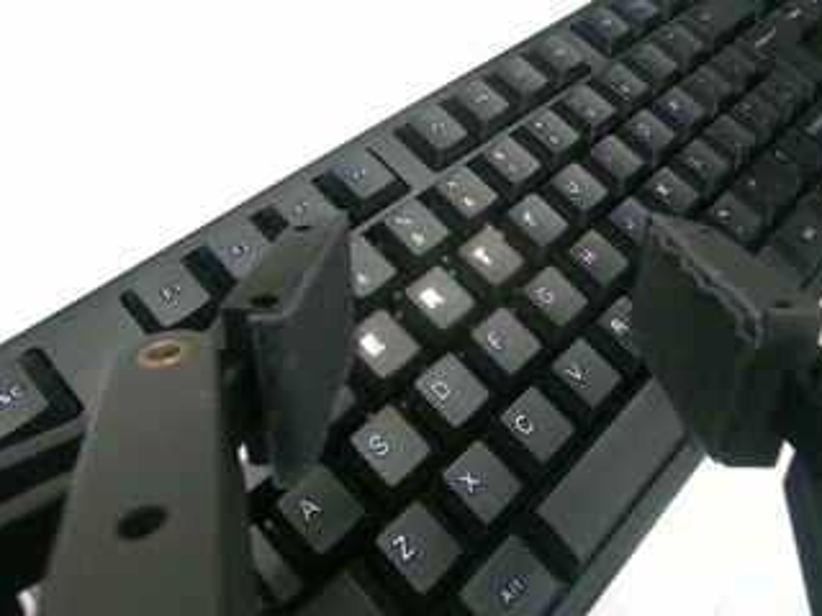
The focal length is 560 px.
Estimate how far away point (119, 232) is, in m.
0.155
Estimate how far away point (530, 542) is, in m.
0.121
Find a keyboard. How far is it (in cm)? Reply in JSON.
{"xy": [643, 157], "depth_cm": 17.6}
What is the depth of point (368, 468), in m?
0.119
